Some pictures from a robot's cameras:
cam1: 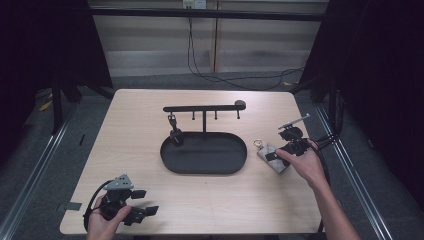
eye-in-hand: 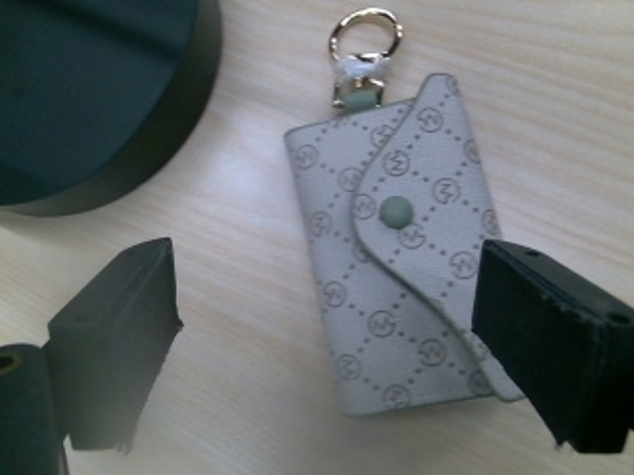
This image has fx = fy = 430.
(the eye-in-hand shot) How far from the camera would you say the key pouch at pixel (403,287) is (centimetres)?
14 centimetres
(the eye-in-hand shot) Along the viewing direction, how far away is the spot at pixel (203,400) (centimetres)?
16 centimetres
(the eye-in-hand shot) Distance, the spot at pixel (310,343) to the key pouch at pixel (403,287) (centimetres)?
4 centimetres
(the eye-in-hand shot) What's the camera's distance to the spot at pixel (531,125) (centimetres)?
17 centimetres
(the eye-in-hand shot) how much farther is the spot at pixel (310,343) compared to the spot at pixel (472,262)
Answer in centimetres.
3 centimetres
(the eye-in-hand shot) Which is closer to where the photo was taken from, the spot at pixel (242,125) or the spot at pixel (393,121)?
the spot at pixel (393,121)
